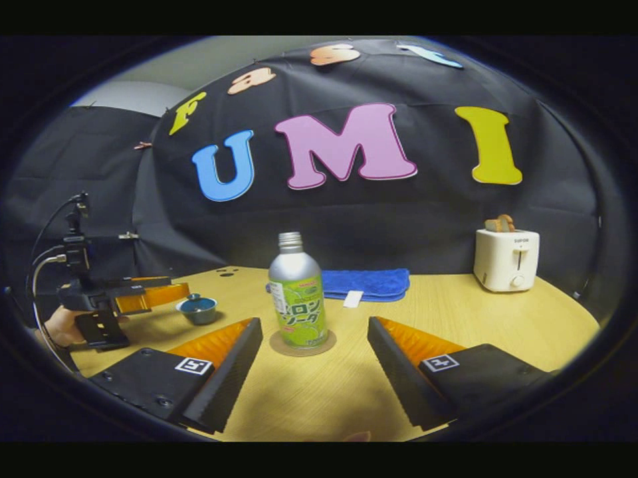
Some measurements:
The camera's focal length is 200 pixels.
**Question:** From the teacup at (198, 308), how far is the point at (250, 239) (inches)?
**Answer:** Roughly 16 in.

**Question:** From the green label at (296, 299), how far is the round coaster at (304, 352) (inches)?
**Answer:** Roughly 4 in.

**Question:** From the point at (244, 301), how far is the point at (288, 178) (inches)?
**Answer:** Roughly 15 in.

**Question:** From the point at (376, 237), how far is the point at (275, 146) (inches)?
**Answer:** Roughly 17 in.

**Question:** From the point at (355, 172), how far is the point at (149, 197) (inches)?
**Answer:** Roughly 34 in.

